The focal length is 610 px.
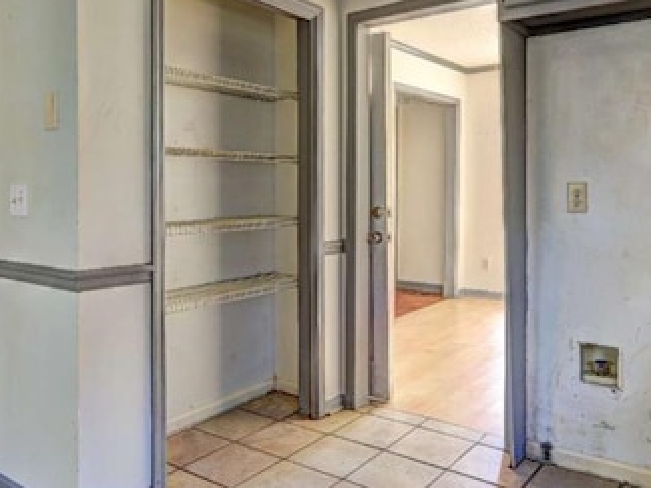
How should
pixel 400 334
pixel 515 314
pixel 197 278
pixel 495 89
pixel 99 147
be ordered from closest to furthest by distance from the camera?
1. pixel 99 147
2. pixel 515 314
3. pixel 197 278
4. pixel 400 334
5. pixel 495 89

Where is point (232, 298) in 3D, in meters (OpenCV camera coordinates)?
(-0.44, 0.25, 2.98)

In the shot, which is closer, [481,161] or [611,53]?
[611,53]

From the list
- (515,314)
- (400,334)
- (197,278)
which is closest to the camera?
(515,314)

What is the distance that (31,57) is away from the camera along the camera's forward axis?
2.19 m

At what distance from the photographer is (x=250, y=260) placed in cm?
340

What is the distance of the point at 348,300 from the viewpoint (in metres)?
3.25

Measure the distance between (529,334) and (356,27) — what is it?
176 centimetres

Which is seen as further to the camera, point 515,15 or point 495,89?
point 495,89

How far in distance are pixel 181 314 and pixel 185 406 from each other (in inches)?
18.2

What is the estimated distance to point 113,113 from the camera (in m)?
2.15

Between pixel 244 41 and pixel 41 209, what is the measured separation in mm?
1553

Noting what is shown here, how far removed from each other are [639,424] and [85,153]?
2319 millimetres

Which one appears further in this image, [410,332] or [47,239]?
[410,332]

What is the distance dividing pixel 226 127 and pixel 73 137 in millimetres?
1218

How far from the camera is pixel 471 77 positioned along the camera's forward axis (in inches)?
238

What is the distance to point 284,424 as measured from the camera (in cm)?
313

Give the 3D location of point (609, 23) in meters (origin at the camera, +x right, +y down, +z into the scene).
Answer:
(1.15, -0.89, 2.33)

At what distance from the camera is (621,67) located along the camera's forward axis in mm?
2325

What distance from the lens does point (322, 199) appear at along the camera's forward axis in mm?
3086

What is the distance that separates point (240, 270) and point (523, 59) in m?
1.81

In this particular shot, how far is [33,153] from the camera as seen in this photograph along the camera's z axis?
2220mm

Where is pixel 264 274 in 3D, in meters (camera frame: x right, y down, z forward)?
(-0.34, 0.16, 3.47)
